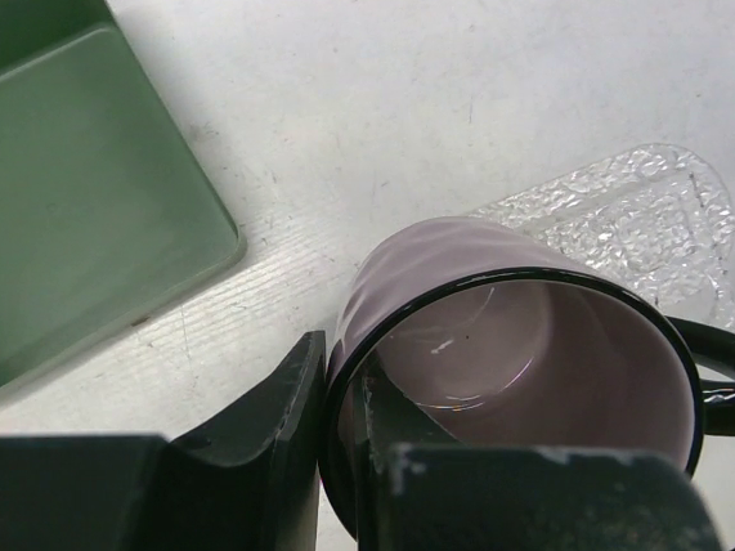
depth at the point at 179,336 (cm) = 32.6
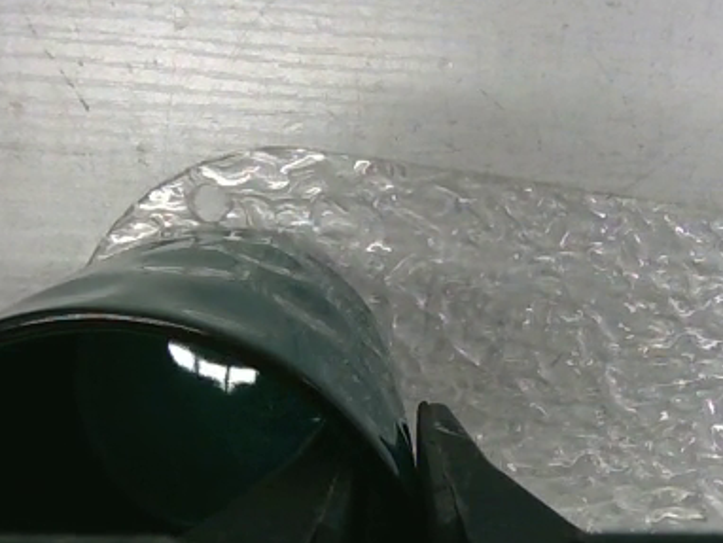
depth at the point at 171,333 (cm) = 10.4
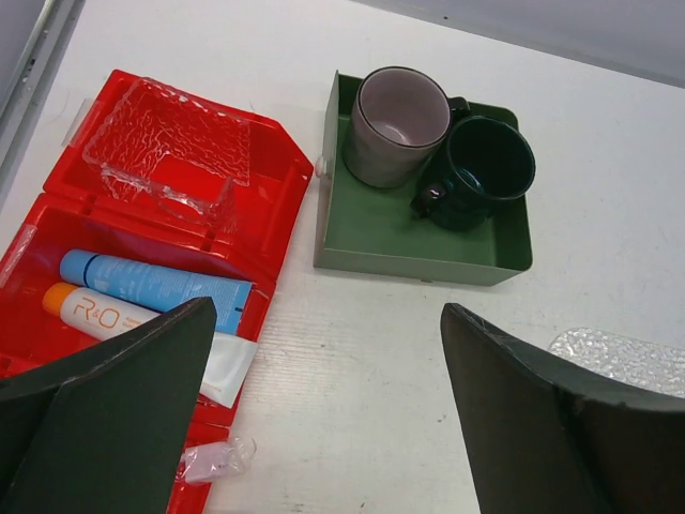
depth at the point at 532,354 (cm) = 9.4
